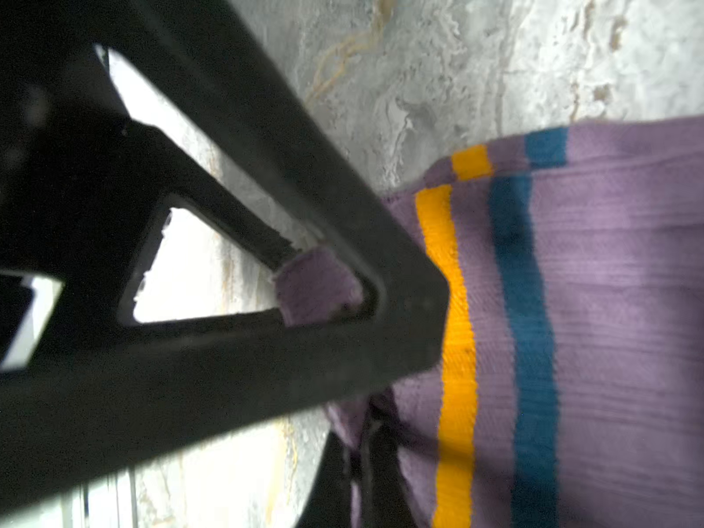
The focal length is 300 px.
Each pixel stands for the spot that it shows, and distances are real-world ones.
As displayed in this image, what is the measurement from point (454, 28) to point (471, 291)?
76 mm

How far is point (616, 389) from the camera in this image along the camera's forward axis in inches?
2.64

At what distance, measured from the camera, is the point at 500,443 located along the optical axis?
7.7 cm

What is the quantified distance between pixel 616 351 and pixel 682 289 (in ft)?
0.06

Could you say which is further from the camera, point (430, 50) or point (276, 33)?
point (276, 33)

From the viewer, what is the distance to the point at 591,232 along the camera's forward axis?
6.8 centimetres

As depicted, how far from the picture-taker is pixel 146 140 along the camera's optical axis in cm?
8.4

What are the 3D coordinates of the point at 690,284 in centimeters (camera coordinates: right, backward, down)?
(7.1, -6.1, 0.4)

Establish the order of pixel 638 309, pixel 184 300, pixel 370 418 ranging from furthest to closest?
pixel 184 300 > pixel 370 418 > pixel 638 309

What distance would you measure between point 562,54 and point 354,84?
0.205 feet

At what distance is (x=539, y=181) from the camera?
0.07m

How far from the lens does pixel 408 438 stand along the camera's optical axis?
0.290 feet

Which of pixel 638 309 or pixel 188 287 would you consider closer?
pixel 638 309

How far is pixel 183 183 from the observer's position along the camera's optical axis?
3.40 inches

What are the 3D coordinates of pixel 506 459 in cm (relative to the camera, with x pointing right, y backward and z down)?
(4.0, -7.7, 4.7)

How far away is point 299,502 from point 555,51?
0.524 feet

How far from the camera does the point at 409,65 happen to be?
9.6cm
